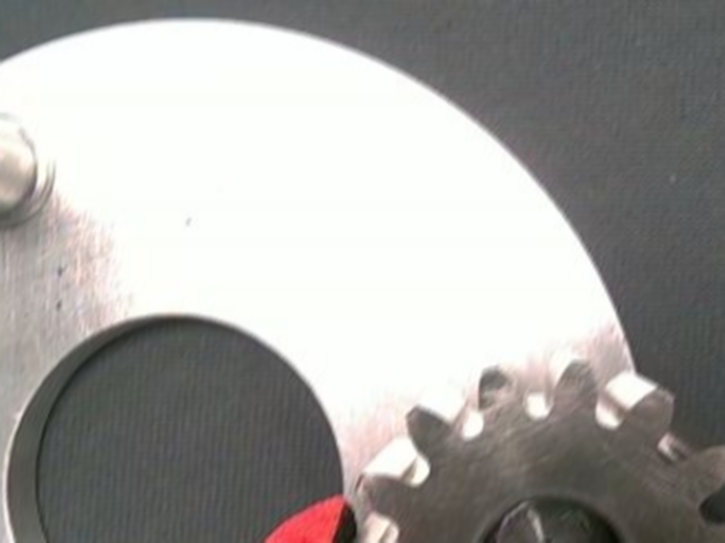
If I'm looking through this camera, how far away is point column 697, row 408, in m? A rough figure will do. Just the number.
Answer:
0.12
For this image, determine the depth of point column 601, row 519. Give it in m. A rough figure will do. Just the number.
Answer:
0.08
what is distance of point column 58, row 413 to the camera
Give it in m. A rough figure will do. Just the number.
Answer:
0.14
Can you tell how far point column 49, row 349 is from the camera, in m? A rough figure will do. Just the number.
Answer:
0.13
